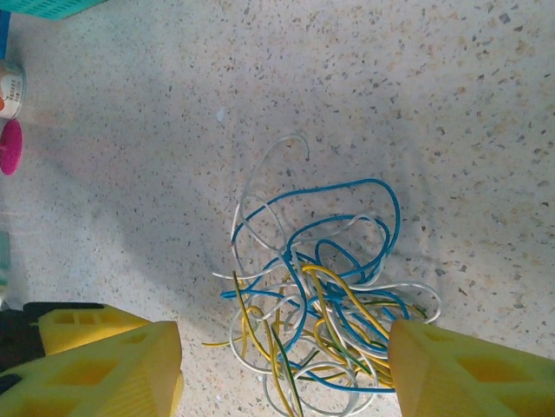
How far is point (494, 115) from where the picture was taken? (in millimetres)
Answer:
Somewhere near 145 millimetres.
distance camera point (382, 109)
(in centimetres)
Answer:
That's 17.2 centimetres.
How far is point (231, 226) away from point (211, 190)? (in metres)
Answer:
Roughly 0.031 metres in a straight line.
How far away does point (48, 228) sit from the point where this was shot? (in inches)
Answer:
The depth is 14.9 inches.
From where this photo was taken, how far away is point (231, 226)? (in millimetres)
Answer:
Looks like 226 millimetres.
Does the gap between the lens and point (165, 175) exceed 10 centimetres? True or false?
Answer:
True.
